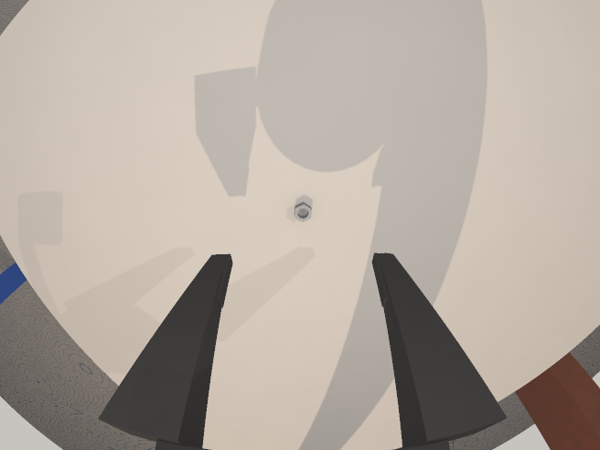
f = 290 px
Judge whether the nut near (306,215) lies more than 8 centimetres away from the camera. yes
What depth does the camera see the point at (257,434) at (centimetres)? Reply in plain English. About 27.0 centimetres from the camera.
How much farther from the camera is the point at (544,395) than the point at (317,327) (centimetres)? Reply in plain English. Roughly 46.7 centimetres farther from the camera.
